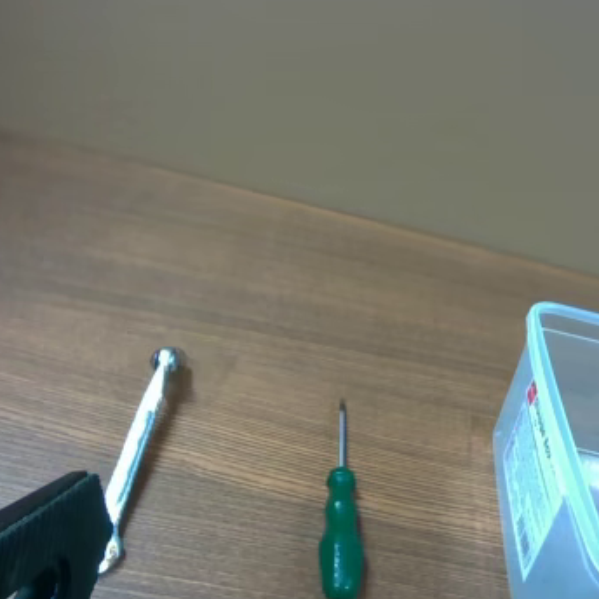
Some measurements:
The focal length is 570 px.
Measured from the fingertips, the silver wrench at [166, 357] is 26.9 centimetres away.
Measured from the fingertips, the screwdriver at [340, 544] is 18.5 centimetres away.
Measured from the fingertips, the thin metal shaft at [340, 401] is 27.2 centimetres away.
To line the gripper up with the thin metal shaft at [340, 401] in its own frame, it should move 2.6 centimetres left and 14.7 centimetres down.
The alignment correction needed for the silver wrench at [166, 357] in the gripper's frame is 12.6 centimetres left and 10.5 centimetres down.
